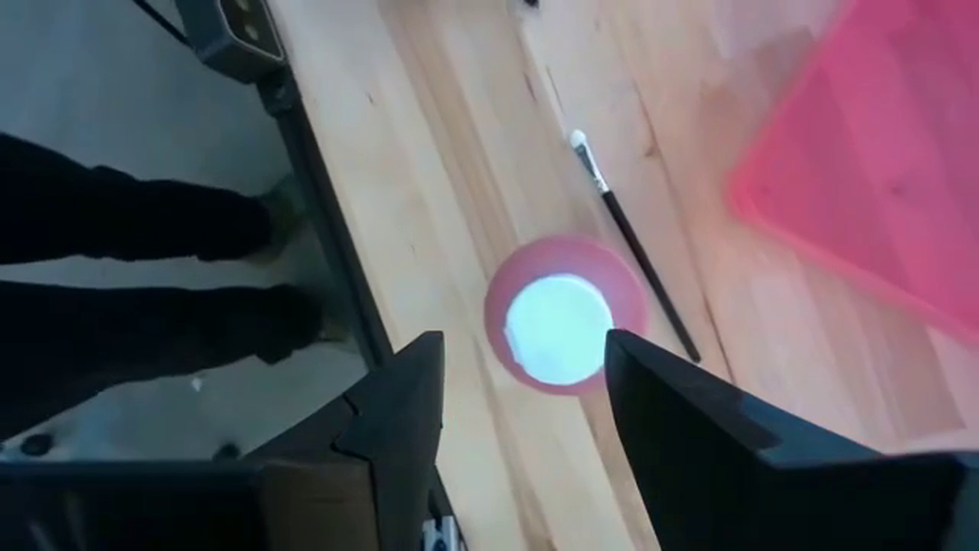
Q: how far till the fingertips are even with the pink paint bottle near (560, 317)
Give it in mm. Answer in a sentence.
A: Counting only the direction the gripper points, the pink paint bottle near (560, 317) is ahead of the jaw tips by 20 millimetres.
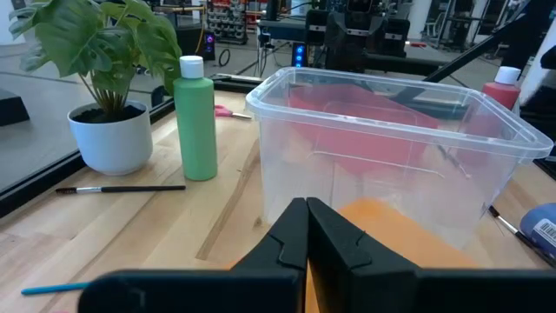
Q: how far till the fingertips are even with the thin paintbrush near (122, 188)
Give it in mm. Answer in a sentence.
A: Counting only the direction the gripper points, the thin paintbrush near (122, 188) is ahead of the jaw tips by 237 millimetres.
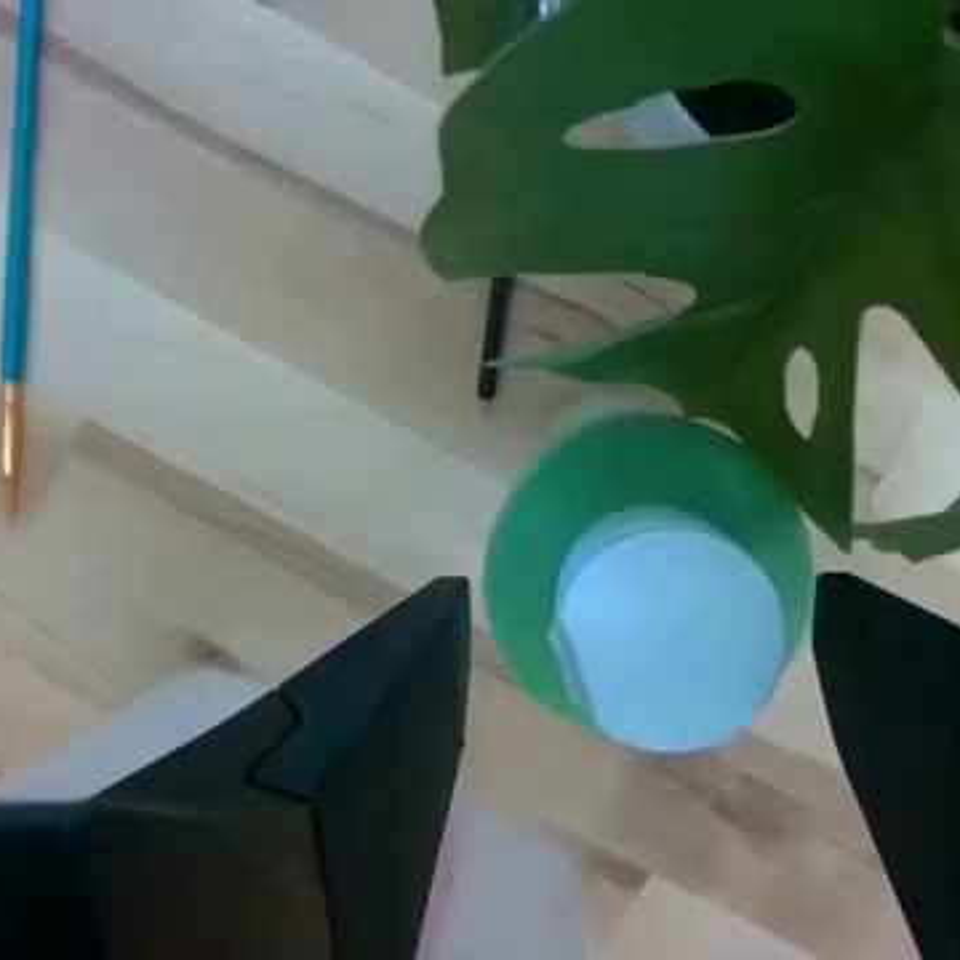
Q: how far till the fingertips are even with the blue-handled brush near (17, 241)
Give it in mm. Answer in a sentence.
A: Counting only the direction the gripper points, the blue-handled brush near (17, 241) is ahead of the jaw tips by 168 millimetres.
